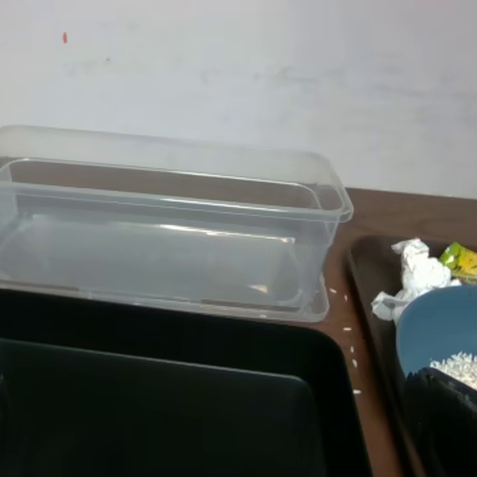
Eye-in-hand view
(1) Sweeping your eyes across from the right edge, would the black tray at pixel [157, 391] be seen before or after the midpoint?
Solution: after
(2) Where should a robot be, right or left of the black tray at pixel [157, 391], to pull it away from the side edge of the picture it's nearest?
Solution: right
